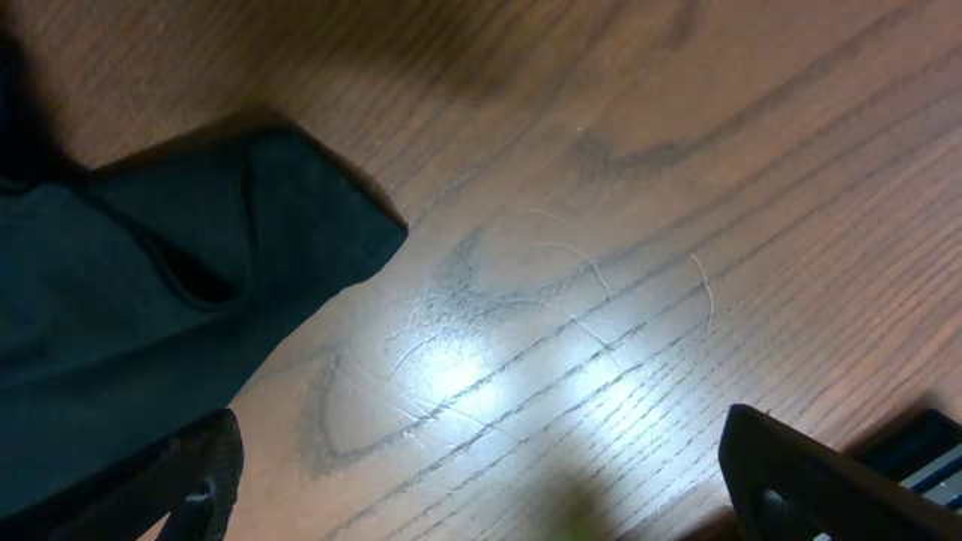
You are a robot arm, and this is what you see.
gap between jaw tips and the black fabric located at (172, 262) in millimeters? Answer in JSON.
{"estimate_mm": 152}
